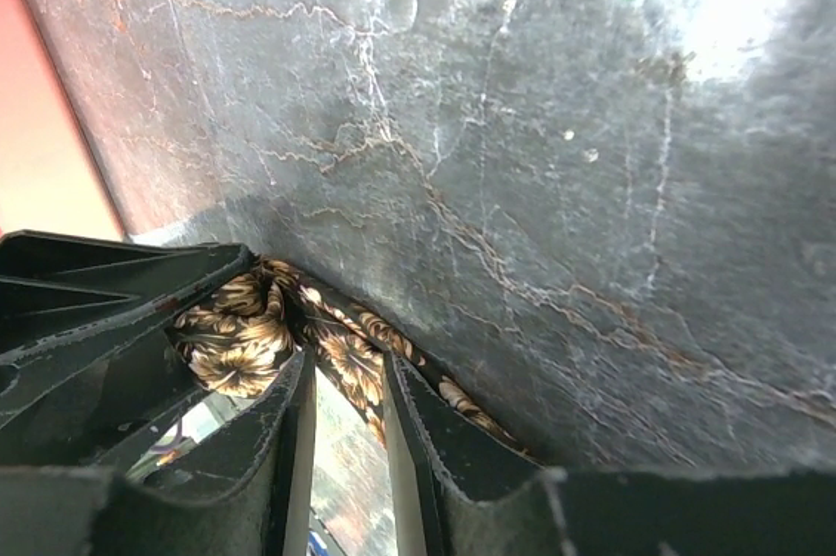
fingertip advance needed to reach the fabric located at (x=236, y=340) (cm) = 1.9
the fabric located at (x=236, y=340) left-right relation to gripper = left
